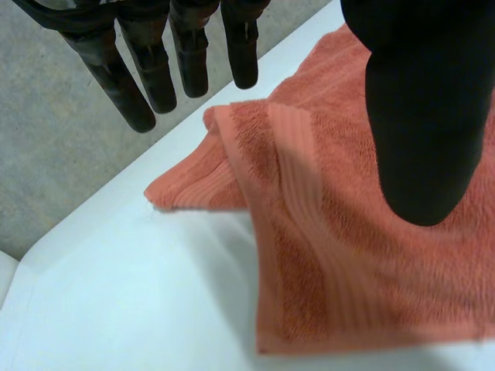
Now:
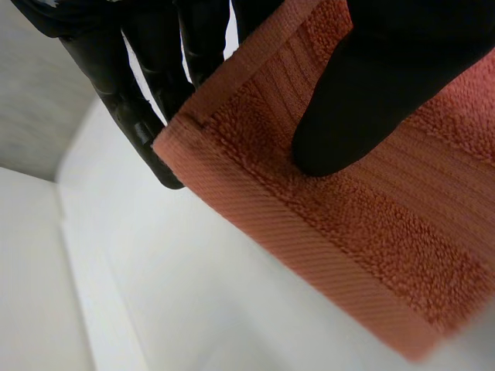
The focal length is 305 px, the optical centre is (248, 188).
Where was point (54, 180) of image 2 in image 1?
[20, 258]
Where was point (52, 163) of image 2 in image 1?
[27, 241]
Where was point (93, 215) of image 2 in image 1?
[29, 321]
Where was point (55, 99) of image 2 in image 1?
[58, 179]
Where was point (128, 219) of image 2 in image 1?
[58, 347]
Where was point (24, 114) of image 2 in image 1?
[20, 186]
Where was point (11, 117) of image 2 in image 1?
[6, 186]
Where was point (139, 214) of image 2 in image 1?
[72, 346]
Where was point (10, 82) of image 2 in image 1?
[21, 155]
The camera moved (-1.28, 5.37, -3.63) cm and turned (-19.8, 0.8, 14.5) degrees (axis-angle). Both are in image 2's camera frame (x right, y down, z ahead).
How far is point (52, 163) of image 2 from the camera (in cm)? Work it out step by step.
Match in image 1: (27, 241)
Lens distortion: small
Without the rotation = (27, 241) rotated by (19.8, -0.8, -14.5) degrees = (34, 189)
Shift in y = 189 - 163 = 26 px
Pixels from centre = 189 - 188 = 1 px
Depth = (focal length × move down - pixels from centre × move ahead) / shift = (305 × 5.37 - 1 × (-3.63)) / 26 = (1637.85 - (-3.63)) / 26 = 1641.48 / 26 = 63.1 cm
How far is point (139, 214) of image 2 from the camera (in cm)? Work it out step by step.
Match in image 1: (72, 346)
Lens distortion: small
Without the rotation = (72, 346) rotated by (19.8, -0.8, -14.5) degrees = (116, 264)
Shift in y = 264 - 214 = 50 px
Pixels from centre = 264 - 188 = 76 px
Depth = (focal length × move down - pixels from centre × move ahead) / shift = (305 × 5.37 - 76 × (-3.63)) / 50 = (1637.85 - (-275.88)) / 50 = 1913.73 / 50 = 38.3 cm
